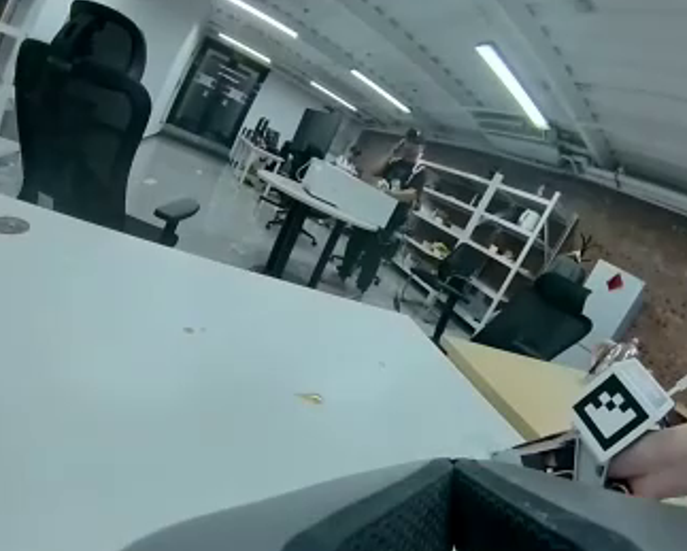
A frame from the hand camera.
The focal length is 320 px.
Query: Please verify whether the lens is less than 7 m from the spot at x=264, y=220.
Result: yes
Query: Measure the straight-line distance from the spot at x=264, y=220 to the spot at x=537, y=294. (Unit: meters)
Result: I'd say 3.64 m.
Query: Please estimate how far the spot at x=447, y=43 lies from the spot at x=547, y=135. (Unit: meters)
Result: Roughly 1.68 m in a straight line.
Query: I need the actual distance from the spot at x=596, y=454 to the spot at x=345, y=179, not the on-screen one. (Unit: meters)
Result: Around 2.33 m, point to point.
Query: Checking: how far is the spot at x=345, y=179 from my camera right now? (Unit: meters)
Result: About 2.35 m.
